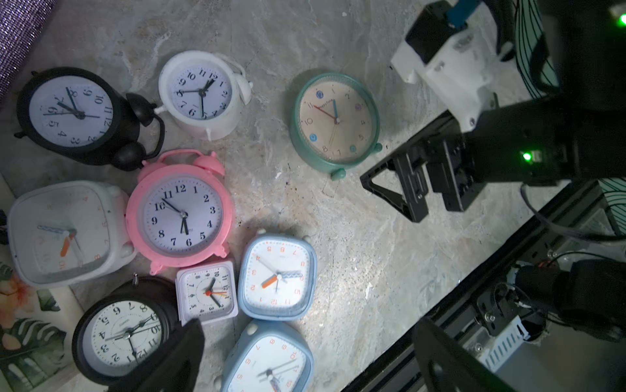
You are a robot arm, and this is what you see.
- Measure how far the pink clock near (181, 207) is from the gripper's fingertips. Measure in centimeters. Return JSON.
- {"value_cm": 21.7}
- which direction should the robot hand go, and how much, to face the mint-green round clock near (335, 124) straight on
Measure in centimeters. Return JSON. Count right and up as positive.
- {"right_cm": 3.8, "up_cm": 3.8}
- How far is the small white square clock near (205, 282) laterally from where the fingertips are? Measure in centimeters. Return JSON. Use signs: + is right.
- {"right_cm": -12.0}
